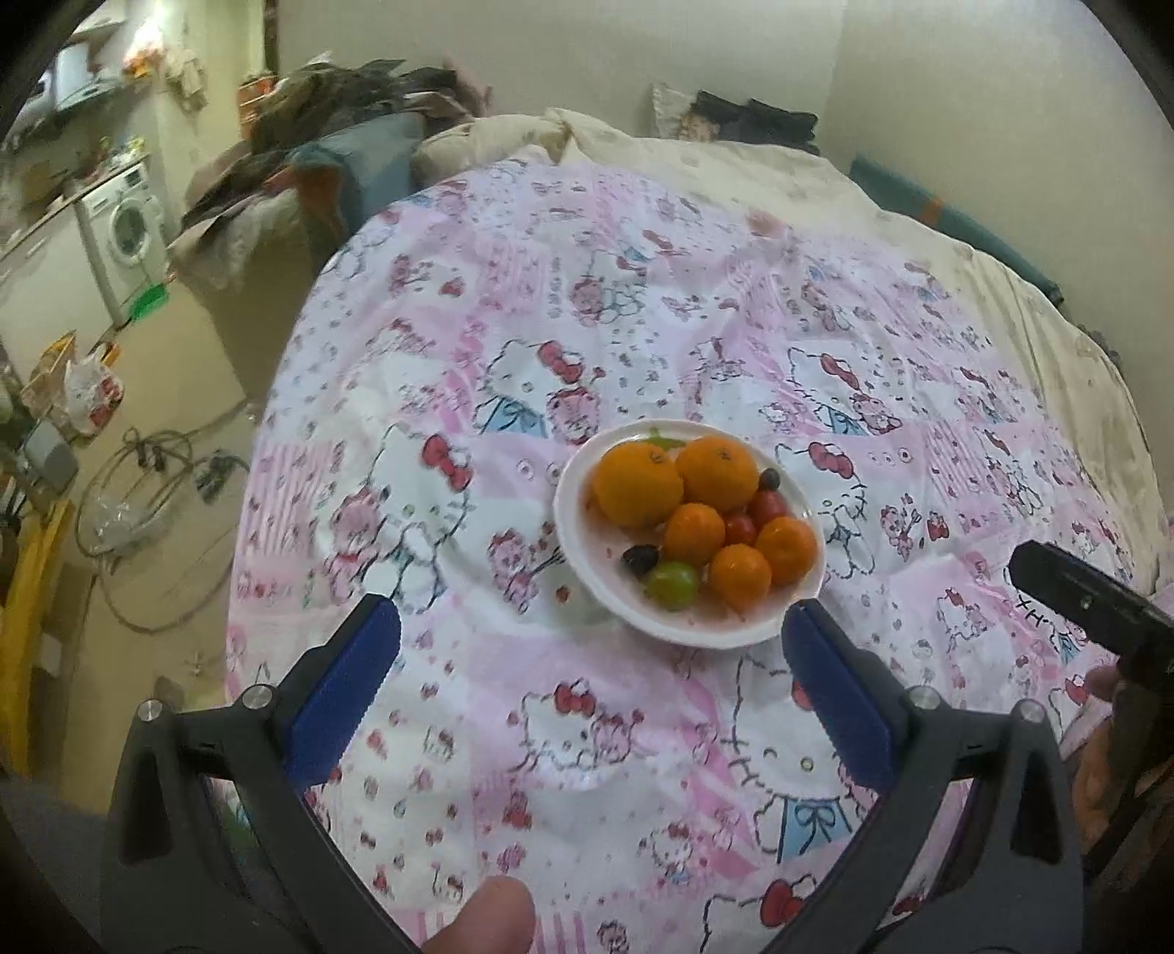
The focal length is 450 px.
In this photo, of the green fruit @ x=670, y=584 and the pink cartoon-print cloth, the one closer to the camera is the pink cartoon-print cloth.
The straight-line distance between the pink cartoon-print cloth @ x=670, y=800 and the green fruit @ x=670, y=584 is 13.2 cm.
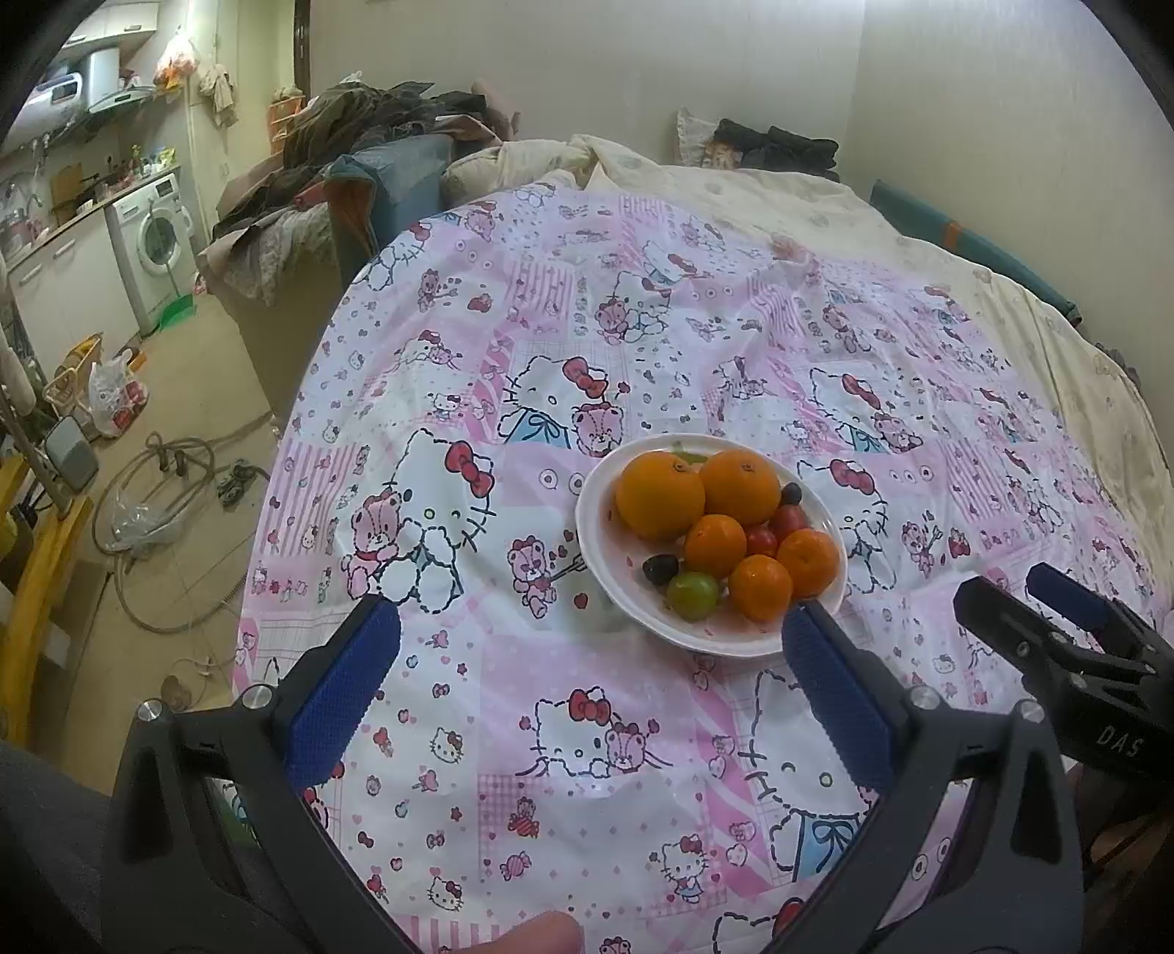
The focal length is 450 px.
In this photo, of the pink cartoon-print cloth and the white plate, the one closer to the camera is the pink cartoon-print cloth.
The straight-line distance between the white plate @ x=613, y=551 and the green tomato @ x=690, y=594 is 6.0 cm.
